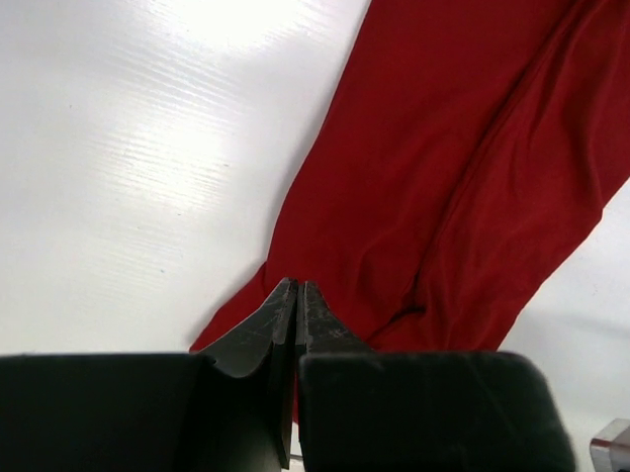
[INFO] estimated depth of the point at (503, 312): 31 centimetres
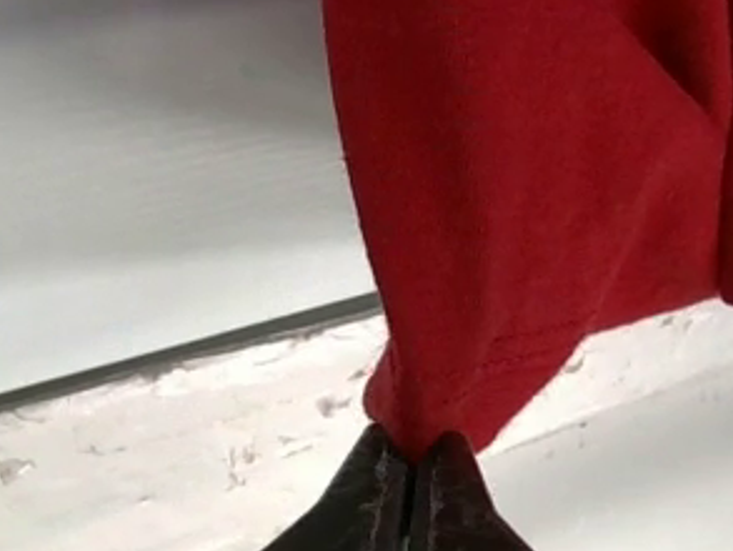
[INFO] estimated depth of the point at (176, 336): 26 centimetres
